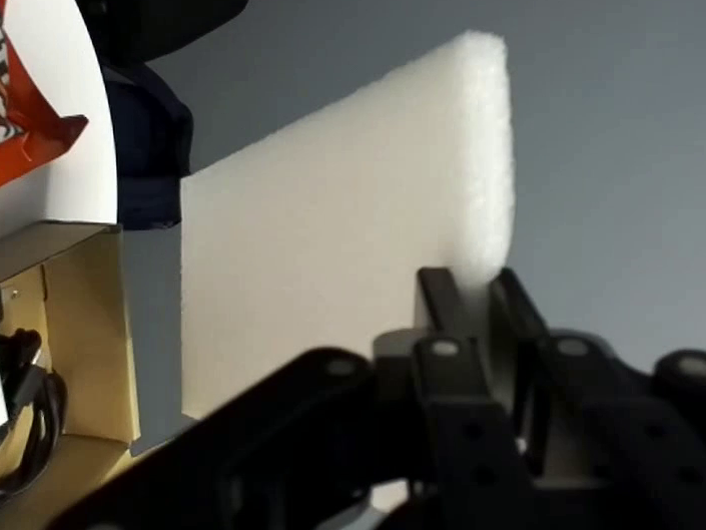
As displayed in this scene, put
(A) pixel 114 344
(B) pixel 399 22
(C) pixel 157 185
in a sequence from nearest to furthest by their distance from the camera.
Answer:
1. (A) pixel 114 344
2. (C) pixel 157 185
3. (B) pixel 399 22

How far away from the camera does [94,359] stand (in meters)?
0.371

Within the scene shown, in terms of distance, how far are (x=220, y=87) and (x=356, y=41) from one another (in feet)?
1.005

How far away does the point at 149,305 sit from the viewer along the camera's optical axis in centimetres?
140.2

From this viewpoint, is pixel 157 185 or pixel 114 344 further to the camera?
pixel 157 185

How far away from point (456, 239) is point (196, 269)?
127 mm

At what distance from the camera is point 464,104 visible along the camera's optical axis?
0.163 m

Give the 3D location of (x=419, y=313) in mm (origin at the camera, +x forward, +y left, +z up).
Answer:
(155, -14, -10)

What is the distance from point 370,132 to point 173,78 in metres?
1.483

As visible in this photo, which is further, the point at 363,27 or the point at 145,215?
the point at 363,27

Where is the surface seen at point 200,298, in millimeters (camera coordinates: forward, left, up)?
(262, 55, -12)

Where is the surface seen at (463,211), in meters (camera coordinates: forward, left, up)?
(0.164, -0.024, 0.012)

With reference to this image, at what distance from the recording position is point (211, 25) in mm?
1153

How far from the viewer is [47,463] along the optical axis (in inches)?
13.53

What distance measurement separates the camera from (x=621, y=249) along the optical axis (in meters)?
1.457

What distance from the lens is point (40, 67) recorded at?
0.355 m

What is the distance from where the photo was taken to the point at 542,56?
1.440m

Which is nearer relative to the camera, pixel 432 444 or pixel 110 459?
pixel 432 444

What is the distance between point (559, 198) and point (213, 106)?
2.442 feet

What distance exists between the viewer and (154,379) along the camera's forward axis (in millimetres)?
1394

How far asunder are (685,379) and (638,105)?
143.3cm

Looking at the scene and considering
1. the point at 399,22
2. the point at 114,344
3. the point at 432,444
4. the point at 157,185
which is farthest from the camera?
the point at 399,22

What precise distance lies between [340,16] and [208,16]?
0.452 metres
